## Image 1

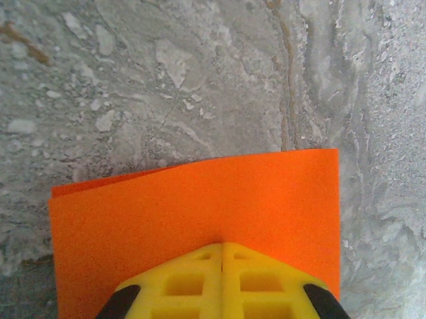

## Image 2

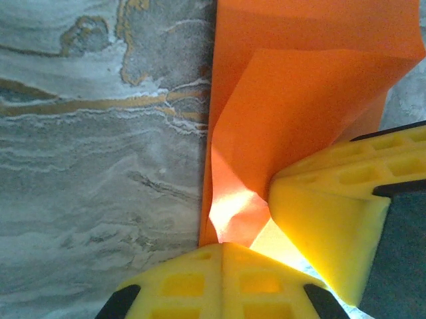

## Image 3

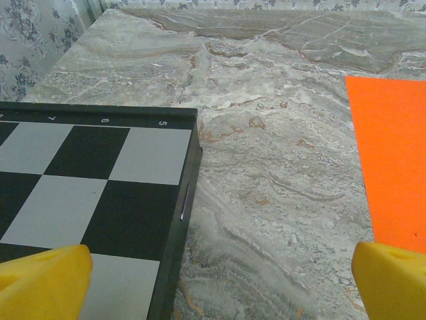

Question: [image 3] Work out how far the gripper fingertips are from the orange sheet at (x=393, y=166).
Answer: 16.1 cm

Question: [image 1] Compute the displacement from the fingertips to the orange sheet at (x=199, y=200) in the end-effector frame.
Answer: 0.6 cm to the left, then 2.7 cm up, then 0.4 cm back

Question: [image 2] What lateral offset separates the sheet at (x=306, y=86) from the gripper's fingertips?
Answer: 2.8 cm to the right

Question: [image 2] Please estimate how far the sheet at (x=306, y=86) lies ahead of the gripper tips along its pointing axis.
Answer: 1.8 cm

